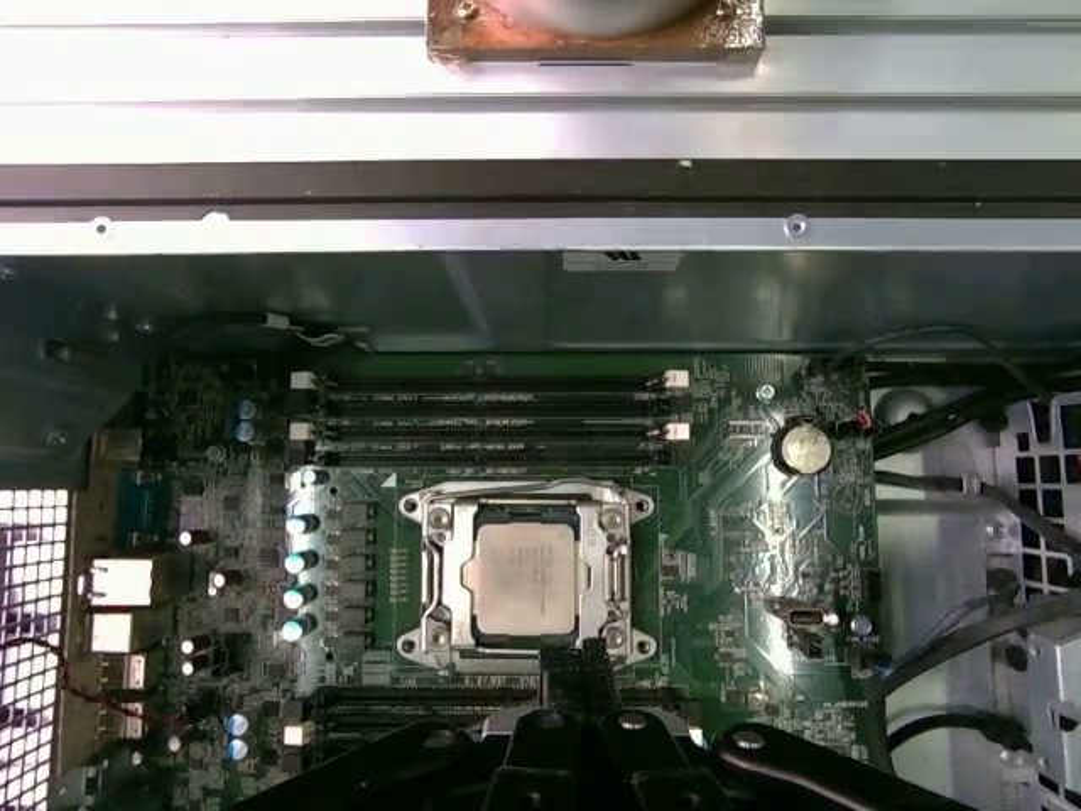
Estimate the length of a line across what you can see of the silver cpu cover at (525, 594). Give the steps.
Real span ≈ 6.8 cm
Endpoints: (524, 481), (527, 655)
Span in the image = √((527 - 524)² + (655 - 481)²) = 174 px
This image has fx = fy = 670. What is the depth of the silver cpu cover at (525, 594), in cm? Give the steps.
Depth = focal length · real span / span in the image = 670 · 6.8 / 174 = 26.2 cm
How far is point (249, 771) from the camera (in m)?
0.263
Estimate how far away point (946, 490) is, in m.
0.287
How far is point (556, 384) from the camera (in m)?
0.277
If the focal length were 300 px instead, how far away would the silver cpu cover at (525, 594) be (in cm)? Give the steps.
Depth = focal length · real span / span in the image = 300 · 6.8 / 174 = 11.7 cm
